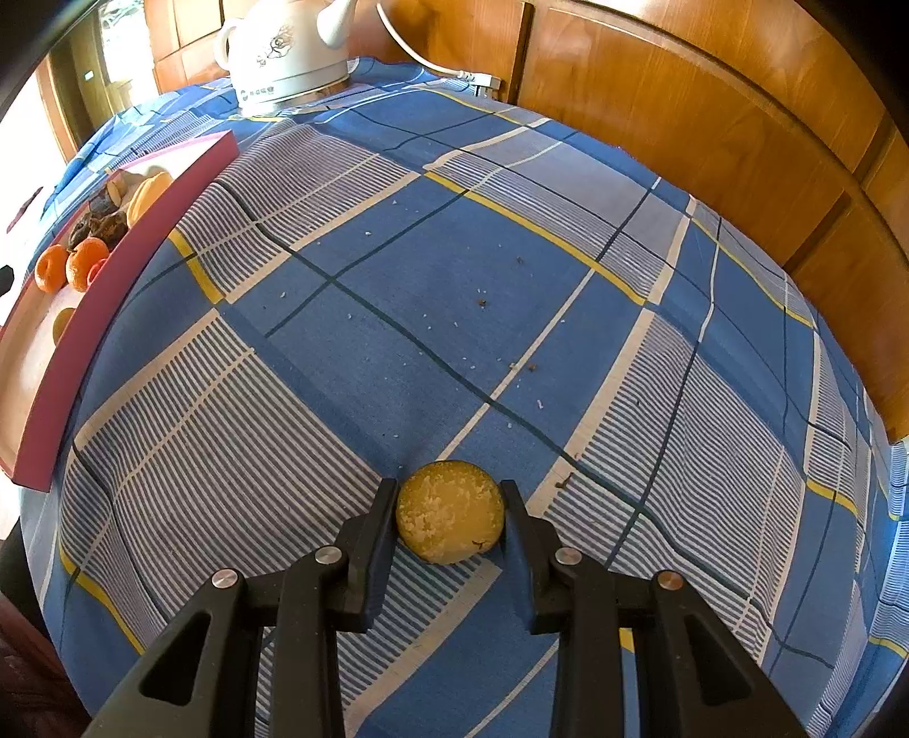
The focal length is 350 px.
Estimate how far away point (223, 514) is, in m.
0.11
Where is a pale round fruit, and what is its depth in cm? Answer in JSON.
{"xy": [449, 506], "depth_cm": 10.0}
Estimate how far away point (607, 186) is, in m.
0.22
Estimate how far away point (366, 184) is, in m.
0.20
